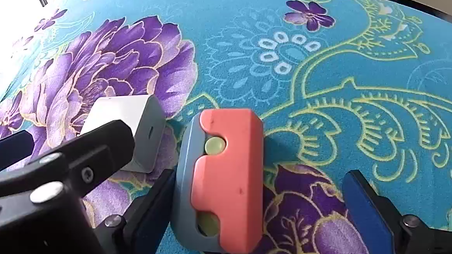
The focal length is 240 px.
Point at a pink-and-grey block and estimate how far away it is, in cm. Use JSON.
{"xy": [228, 184], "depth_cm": 9.3}
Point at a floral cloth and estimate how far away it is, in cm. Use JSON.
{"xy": [338, 59], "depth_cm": 16.4}
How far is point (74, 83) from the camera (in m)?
0.158
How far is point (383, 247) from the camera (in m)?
0.064
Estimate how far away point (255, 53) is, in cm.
16.8
